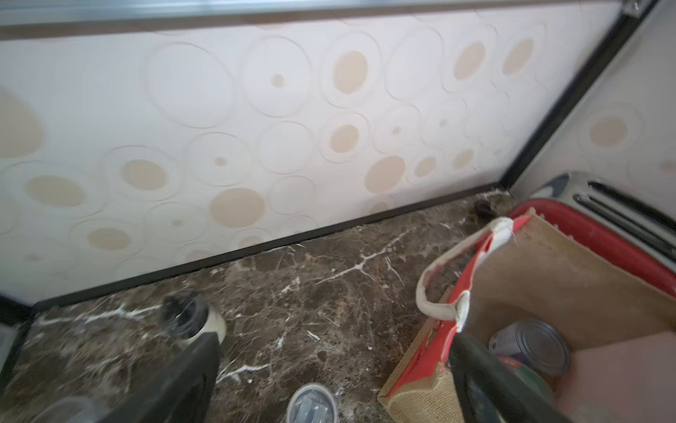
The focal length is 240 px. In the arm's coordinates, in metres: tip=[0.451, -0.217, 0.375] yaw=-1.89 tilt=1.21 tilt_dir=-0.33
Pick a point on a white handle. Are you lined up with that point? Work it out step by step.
White handle: pixel (501, 226)
Where the gripper would land if it went straight down: (325, 413)
Offset right in the image ≈ 0.209 m
Offset up in the image ≈ 0.157 m
Image right, in the arm's axes = (cos(yaw), sin(yaw)) = (cos(-1.89), sin(-1.89)) = (-0.314, -0.949)
Image up, in the arm's axes = (-sin(yaw), cos(yaw)) = (0.949, -0.314)
Move = offset right * image right + offset up * image up = 0.209 * (-0.314, -0.949) + 0.157 * (0.949, -0.314) = (0.083, -0.248) m
Target = tip + move = (0.451, -0.217) + (0.083, -0.248) = (0.534, -0.465) m
Distance to move = sqrt(0.083^2 + (-0.248)^2) = 0.262 m
Lined up (within 0.02 m)? 0.262 >= 0.02, so no
